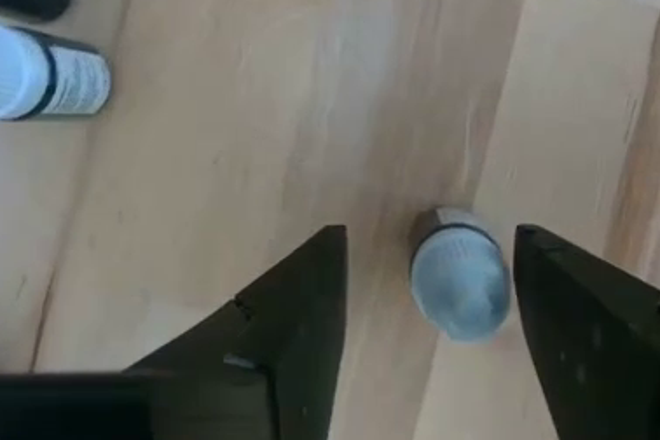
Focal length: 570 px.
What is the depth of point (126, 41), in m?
0.132
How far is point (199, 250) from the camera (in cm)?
13.4
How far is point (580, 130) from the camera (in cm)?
13.0
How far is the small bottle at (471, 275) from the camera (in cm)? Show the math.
Real size ≈ 1.7 cm
Endpoints: (411, 275), (507, 275)
Size in pixels = 507 − 411 = 96 px
Depth = focal length × real size ÷ size in pixels = 570 × 1.7 ÷ 96 = 10.1 cm
